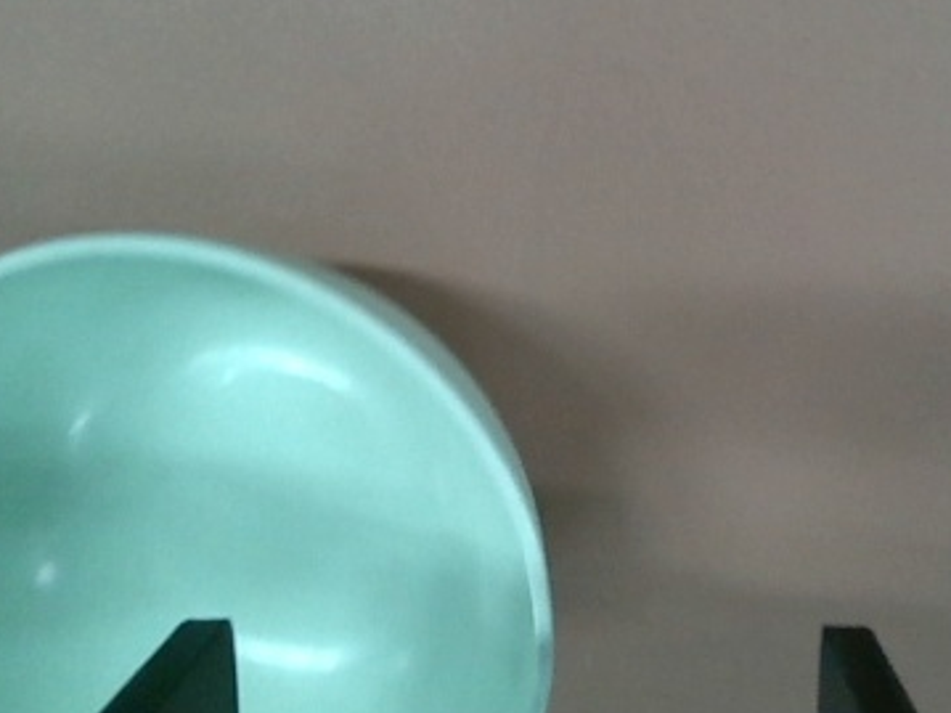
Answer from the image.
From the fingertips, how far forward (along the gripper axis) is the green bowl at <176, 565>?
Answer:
Around 2.7 in forward.
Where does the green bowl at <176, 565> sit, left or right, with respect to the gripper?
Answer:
Left, that's it.
